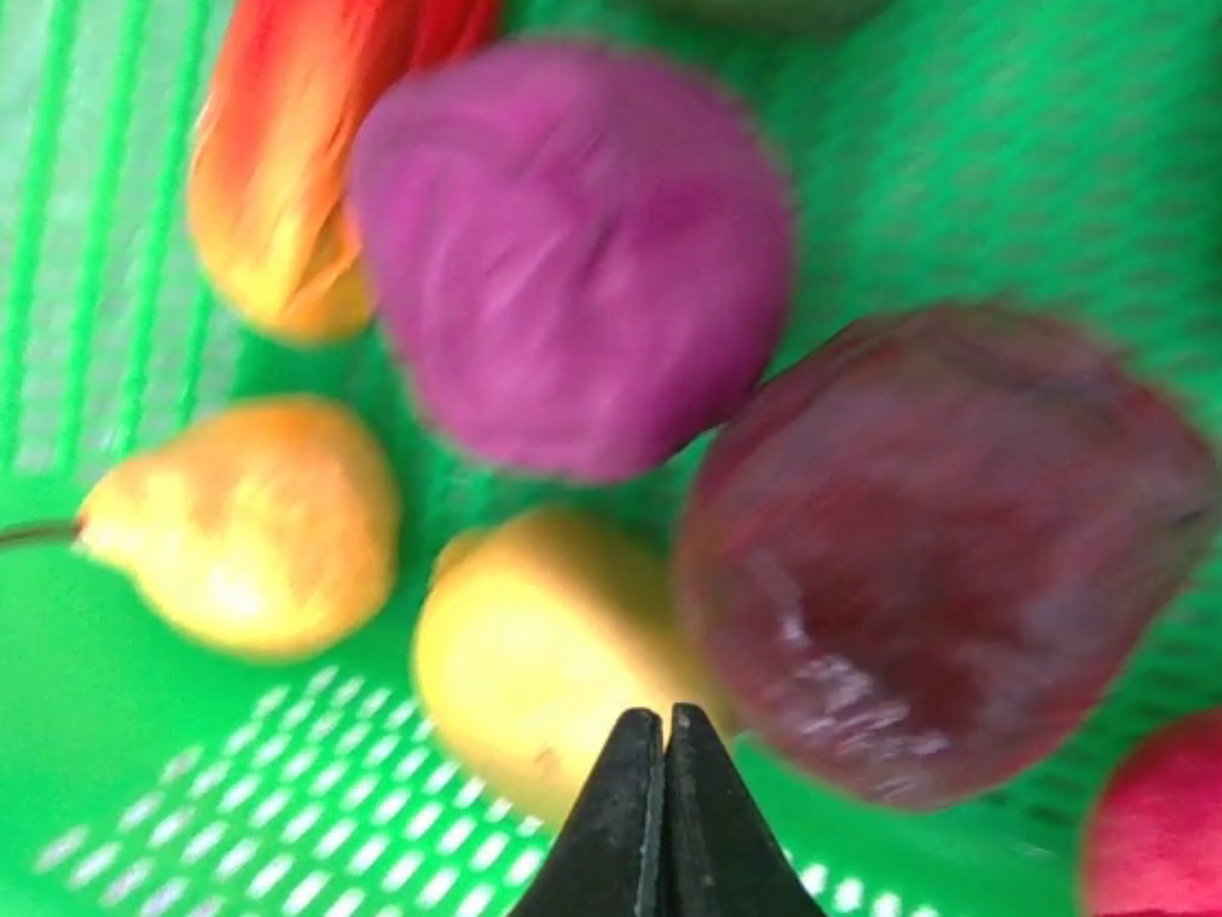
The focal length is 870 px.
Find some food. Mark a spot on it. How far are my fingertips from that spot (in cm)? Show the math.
Where the fingertips would meet: at (663, 752), depth ≈ 9.5 cm
Food: at (949, 518), depth ≈ 11.8 cm
Ahead = object depth - fingertip depth = 11.8 - 9.5 = 2.3 cm
Right of the fingertips ≈ 3.9 cm
Down from the fingertips ≈ -2.4 cm
Straight-line distance = √(ahead² + right² + down²) = √(2.3² + 3.9² + (-2.4)²) = 5.1 cm
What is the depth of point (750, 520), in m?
0.13
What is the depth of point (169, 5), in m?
0.22
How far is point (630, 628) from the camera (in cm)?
15.2
